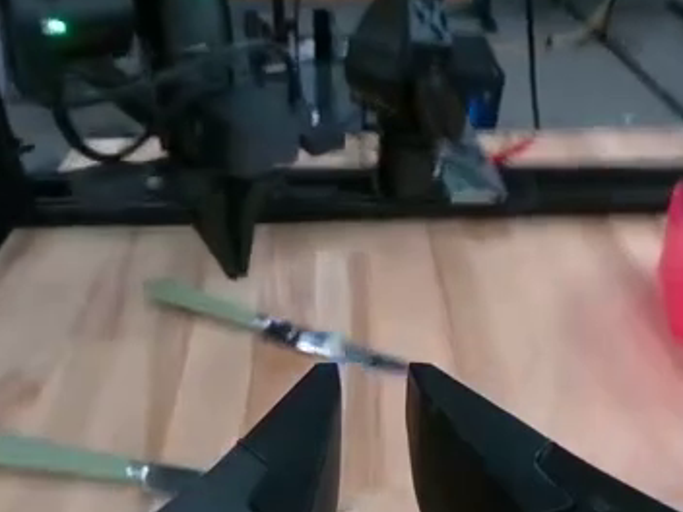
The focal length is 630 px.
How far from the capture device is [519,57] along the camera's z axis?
360.3 cm

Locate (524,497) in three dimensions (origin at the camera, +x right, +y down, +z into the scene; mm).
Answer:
(19, 25, 64)

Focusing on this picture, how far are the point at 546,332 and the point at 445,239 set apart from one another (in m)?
0.13

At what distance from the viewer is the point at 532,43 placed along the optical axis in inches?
146.77

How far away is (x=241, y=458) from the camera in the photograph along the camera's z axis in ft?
0.23

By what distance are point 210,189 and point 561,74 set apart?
3.35 metres

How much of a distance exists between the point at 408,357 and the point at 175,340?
0.536 ft

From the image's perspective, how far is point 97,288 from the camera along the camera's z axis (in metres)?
0.49

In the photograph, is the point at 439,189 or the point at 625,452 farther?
the point at 439,189

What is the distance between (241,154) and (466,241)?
25.5 cm

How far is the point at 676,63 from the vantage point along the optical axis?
3516 mm

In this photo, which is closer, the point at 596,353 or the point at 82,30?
the point at 82,30

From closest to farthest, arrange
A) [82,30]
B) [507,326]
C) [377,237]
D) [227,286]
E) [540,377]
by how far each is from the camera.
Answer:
[82,30], [540,377], [507,326], [227,286], [377,237]

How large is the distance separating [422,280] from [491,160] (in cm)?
17.7

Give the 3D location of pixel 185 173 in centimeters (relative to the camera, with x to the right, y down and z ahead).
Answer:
(-9.5, -5.0, 39.0)

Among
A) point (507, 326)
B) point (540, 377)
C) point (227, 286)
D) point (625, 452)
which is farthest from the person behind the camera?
point (227, 286)

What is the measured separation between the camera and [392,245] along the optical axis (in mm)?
544

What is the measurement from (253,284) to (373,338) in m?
0.11

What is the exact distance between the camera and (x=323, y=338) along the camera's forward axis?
44.6cm

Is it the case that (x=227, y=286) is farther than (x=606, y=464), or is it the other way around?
(x=227, y=286)

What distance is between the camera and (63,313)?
469 mm

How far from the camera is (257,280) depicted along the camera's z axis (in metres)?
0.50

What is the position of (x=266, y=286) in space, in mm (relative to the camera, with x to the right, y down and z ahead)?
(-59, 24, 497)
